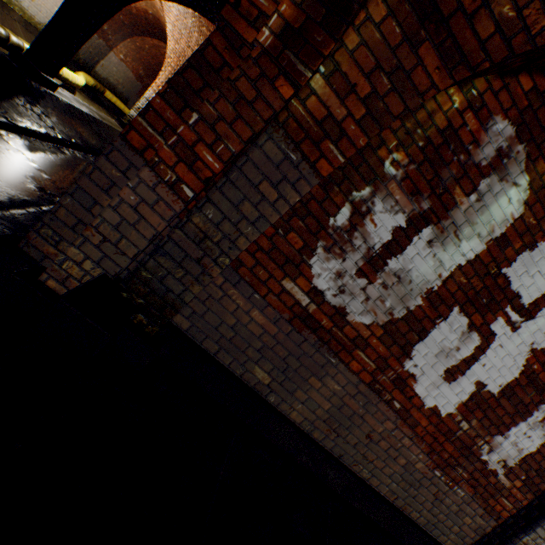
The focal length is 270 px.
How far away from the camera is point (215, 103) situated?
173cm

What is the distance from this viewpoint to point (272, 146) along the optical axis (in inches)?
68.5

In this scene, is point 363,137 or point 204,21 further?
point 204,21

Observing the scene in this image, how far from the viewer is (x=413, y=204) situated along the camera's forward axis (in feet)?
7.07

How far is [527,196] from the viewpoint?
224 cm

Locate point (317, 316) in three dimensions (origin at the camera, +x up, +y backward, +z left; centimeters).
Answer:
(-37, -232, -38)

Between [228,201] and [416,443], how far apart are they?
3.04 metres

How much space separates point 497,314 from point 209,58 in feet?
10.4

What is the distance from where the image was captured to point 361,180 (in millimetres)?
2059

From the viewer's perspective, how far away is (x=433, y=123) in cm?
201

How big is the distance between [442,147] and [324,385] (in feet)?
7.17

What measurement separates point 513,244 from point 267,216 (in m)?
2.16

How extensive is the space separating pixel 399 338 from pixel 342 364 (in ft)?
1.86

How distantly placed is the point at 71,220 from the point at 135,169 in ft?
1.98

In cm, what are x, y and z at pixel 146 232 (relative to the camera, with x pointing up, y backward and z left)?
(28, -189, 88)

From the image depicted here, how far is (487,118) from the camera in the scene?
2043 millimetres

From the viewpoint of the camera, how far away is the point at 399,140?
2.01 metres

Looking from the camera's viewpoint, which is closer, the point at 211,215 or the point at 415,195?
the point at 211,215

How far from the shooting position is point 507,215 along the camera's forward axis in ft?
7.43

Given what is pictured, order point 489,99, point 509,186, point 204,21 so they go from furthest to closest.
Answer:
1. point 204,21
2. point 509,186
3. point 489,99

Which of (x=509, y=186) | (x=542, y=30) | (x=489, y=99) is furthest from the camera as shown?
(x=509, y=186)

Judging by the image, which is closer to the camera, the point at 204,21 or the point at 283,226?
the point at 283,226

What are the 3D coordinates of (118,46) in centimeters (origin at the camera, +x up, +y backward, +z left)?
(1173, -1413, 797)
